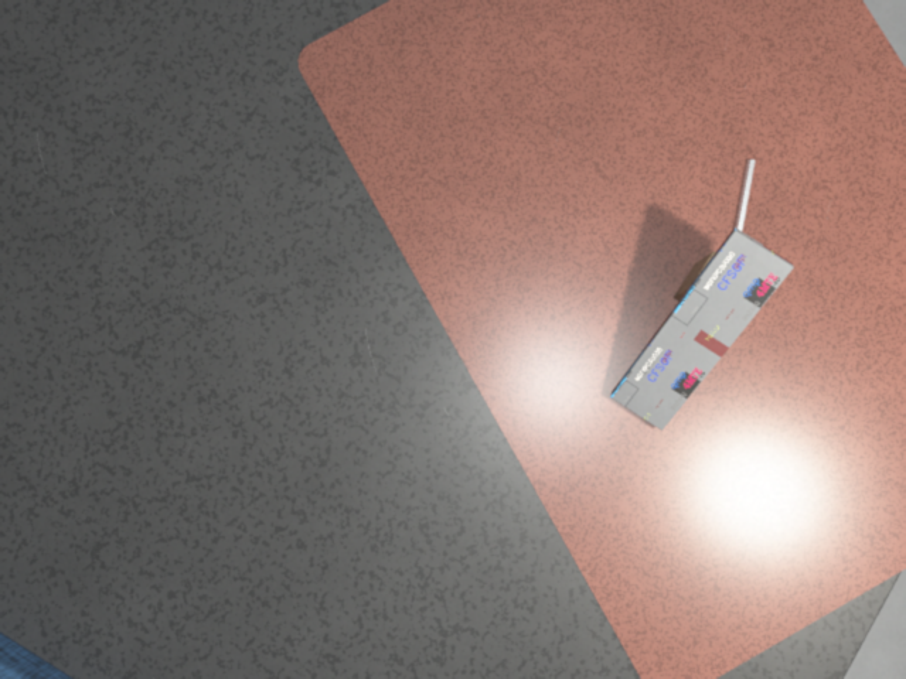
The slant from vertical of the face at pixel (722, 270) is 60 degrees.
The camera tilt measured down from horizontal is 85 degrees.
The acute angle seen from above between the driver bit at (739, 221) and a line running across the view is 78 degrees.
